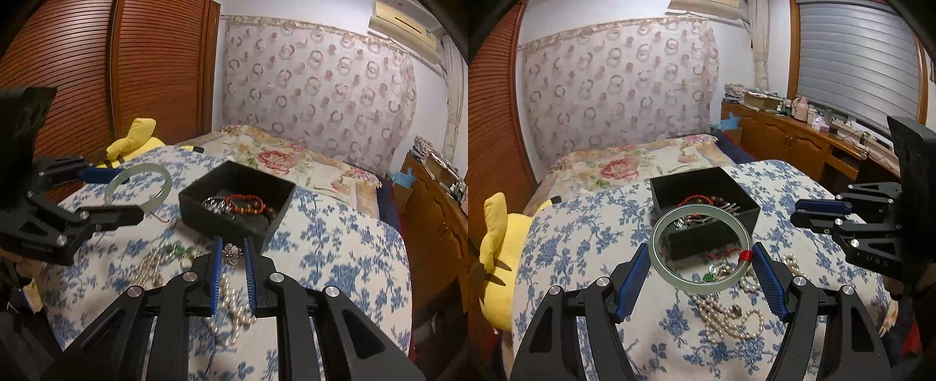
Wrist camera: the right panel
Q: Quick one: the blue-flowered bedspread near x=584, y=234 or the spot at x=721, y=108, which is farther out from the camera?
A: The spot at x=721, y=108.
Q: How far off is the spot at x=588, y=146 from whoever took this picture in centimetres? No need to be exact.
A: 171 cm.
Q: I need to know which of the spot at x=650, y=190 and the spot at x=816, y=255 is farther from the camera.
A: The spot at x=650, y=190.
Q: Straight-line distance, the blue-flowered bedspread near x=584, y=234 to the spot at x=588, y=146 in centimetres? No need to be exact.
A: 194 cm.
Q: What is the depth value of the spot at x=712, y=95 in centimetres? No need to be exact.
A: 202 cm.
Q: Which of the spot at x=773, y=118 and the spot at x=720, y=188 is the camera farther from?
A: The spot at x=773, y=118.
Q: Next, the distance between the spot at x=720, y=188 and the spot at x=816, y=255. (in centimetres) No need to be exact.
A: 21 cm.
